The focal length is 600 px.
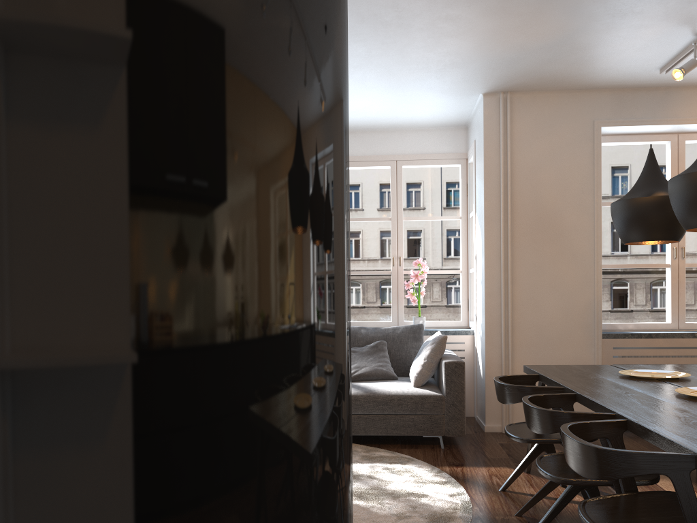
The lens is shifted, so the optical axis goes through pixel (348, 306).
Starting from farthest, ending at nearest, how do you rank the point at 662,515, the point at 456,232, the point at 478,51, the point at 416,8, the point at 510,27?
the point at 456,232
the point at 478,51
the point at 510,27
the point at 416,8
the point at 662,515

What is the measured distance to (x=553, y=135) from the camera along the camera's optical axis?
16.1 ft

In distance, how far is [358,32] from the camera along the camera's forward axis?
3.77 m

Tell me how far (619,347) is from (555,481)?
2.99 meters

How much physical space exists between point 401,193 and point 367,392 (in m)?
2.30

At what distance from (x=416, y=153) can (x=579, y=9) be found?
254cm

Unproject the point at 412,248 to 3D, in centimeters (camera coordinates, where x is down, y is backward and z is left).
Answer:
(-578, -5941, -635)

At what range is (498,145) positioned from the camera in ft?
16.2

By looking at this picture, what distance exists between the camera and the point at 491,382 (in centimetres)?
498

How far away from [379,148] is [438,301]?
53.2 meters

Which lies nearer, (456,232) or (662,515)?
(662,515)

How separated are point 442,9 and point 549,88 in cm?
172

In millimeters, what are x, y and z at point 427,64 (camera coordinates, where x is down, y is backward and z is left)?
(-1732, -4303, -562)

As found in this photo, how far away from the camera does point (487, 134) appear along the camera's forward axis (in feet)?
16.2

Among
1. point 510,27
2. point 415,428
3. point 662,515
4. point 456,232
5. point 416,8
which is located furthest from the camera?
point 456,232

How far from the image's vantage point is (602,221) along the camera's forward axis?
1932 inches

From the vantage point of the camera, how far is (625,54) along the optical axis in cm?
417

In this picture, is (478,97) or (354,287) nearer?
(478,97)

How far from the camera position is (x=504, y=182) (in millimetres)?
4949

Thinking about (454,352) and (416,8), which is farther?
(454,352)

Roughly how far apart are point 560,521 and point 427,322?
3.10 m

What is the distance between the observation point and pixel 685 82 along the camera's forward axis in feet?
15.5

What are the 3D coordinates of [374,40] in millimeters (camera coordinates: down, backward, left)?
(-1722, -3895, -170)
